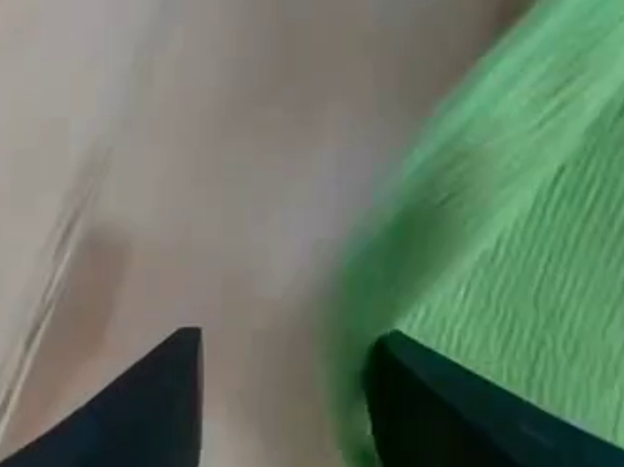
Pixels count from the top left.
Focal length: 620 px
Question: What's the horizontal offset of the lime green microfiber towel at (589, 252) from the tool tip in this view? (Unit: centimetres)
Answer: Right: 6.8 centimeters

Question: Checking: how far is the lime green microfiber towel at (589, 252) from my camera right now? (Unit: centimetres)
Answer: 13.4 centimeters

